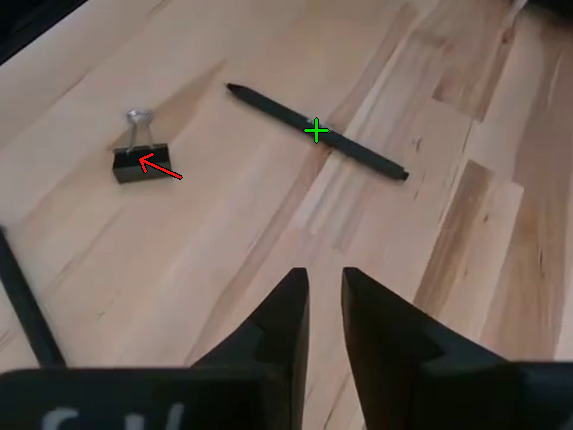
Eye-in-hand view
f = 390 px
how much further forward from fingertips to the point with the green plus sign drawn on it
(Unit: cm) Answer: I'd say 17.2 cm.
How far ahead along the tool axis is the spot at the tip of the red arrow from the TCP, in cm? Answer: 13.3 cm more.
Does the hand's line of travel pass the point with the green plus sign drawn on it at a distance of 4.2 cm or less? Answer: Yes
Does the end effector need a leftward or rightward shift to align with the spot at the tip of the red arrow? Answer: Left!
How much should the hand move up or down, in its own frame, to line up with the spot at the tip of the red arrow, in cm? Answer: Jog 0.5 cm up.
